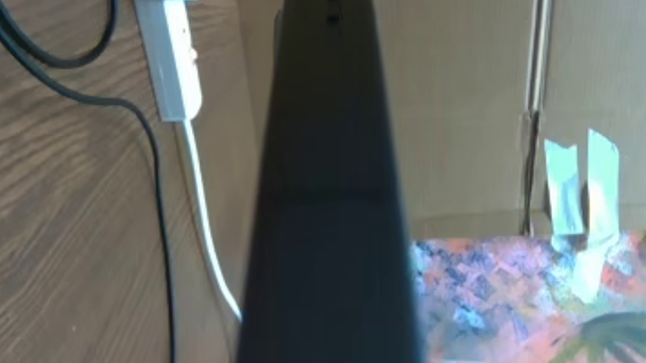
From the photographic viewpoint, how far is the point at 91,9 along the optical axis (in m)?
0.404

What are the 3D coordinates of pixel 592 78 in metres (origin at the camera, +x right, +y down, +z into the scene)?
(0.412, -0.156, 0.901)

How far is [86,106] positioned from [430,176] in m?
0.675

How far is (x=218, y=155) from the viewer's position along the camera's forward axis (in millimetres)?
710

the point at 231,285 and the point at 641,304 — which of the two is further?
the point at 641,304

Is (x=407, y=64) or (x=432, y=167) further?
(x=432, y=167)

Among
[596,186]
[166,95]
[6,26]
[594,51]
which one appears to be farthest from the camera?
[596,186]

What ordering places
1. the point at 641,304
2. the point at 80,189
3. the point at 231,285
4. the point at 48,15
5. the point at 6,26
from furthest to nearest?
the point at 641,304
the point at 231,285
the point at 80,189
the point at 48,15
the point at 6,26

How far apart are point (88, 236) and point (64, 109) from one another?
7.9cm

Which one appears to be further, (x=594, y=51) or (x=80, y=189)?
(x=594, y=51)

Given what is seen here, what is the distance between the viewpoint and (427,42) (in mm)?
887

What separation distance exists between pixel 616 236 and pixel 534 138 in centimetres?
25.4

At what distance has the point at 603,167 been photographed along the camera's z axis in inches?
37.76

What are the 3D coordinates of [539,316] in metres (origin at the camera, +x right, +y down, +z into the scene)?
(0.413, 0.257, 1.092)

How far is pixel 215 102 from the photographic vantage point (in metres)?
0.707

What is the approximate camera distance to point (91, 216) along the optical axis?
38.3 cm

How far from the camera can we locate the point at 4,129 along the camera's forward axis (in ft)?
0.984

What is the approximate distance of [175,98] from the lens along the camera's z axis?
51.6cm

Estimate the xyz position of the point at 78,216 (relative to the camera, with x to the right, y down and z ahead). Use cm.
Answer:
(-15.0, 2.2, 36.7)

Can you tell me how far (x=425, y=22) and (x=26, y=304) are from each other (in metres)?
0.710

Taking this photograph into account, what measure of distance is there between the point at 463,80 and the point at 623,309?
0.558 metres

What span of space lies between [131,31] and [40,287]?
23.3cm

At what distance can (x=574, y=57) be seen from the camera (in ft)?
2.915
